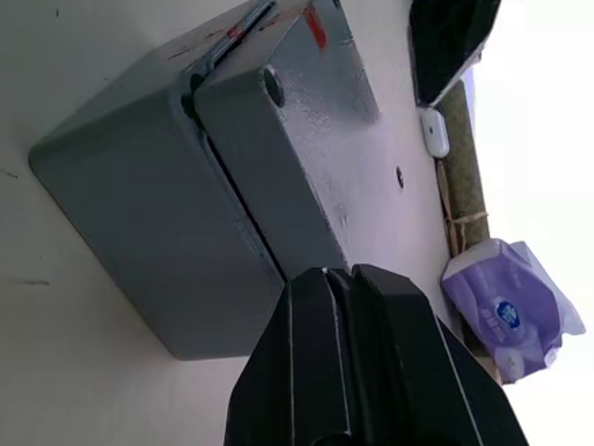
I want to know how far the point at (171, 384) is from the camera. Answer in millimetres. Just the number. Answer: 121
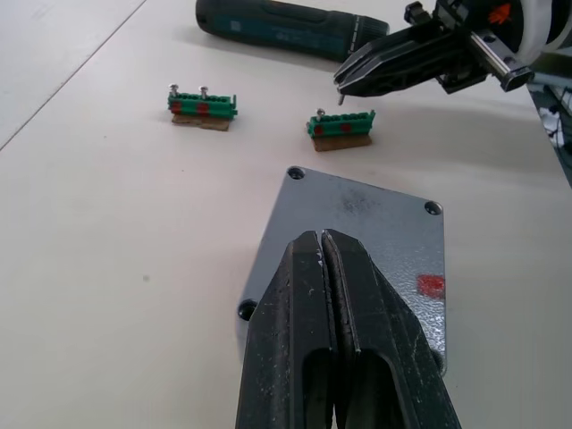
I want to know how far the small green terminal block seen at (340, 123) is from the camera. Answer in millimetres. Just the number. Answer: 240
